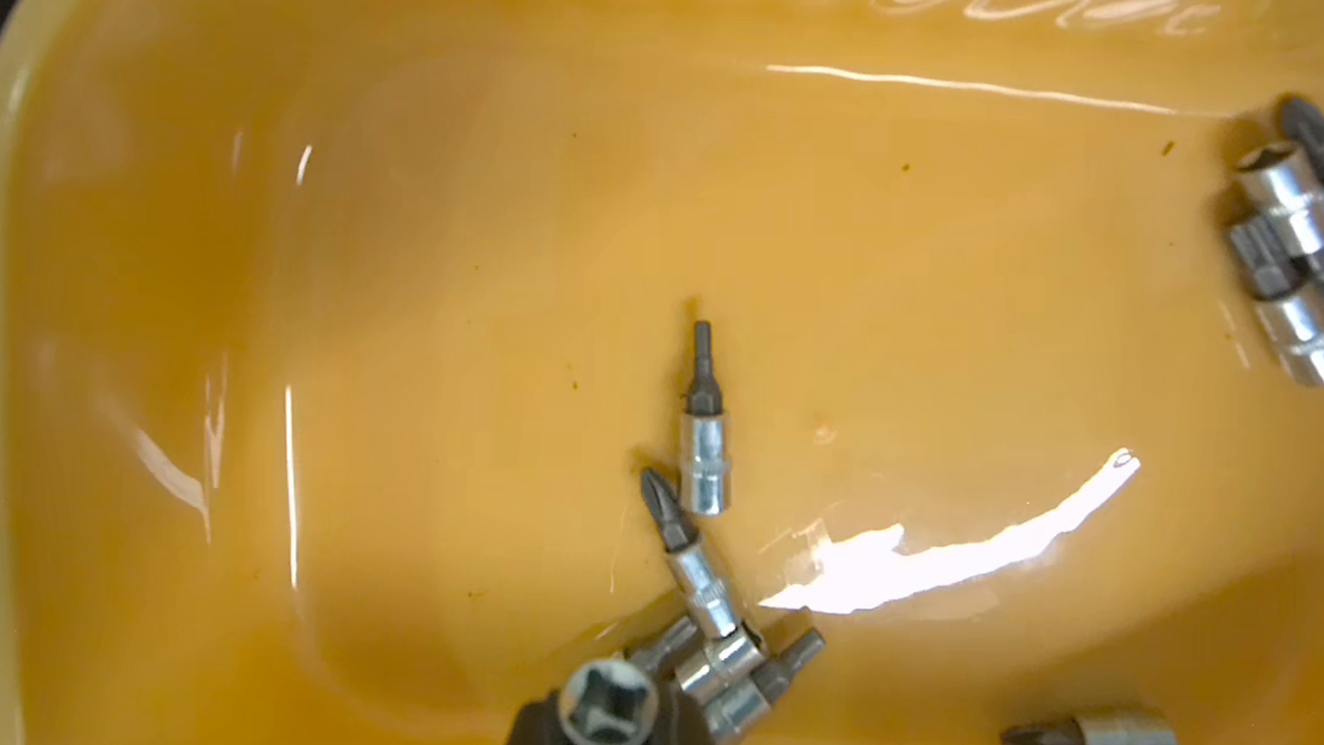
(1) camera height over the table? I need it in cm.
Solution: 15.9
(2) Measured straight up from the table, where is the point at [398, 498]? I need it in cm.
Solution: 0.0
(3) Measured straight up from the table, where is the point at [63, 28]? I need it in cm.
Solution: 6.6
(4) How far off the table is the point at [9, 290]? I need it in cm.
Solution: 6.5
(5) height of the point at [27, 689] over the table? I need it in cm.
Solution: 6.5
